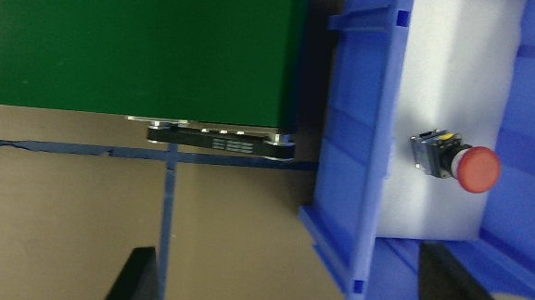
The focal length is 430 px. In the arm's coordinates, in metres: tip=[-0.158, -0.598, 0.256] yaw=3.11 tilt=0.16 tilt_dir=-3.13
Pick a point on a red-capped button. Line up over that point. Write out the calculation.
Red-capped button: at (478, 168)
Going straight down, the gripper lands at: (231, 150)
Error right in the image ≈ 0.192 m
Error up in the image ≈ -0.015 m
Image right, in the arm's axes = (cos(yaw), sin(yaw)) = (cos(3.11), sin(3.11)) = (-1.000, 0.032)
Image up, in the arm's axes = (-sin(yaw), cos(yaw)) = (-0.032, -1.000)
Move = error right * image right + error up * image up = 0.192 * (-1.000, 0.032) + (-0.015) * (-0.032, -1.000) = (-0.192, 0.021) m
Target = tip + move = (-0.158, -0.598) + (-0.192, 0.021) = (-0.350, -0.577) m
Length of the move = sqrt((-0.192)^2 + 0.021^2) = 0.193 m
Lined up before the move (within 0.02 m)? 0.193 >= 0.02, so no
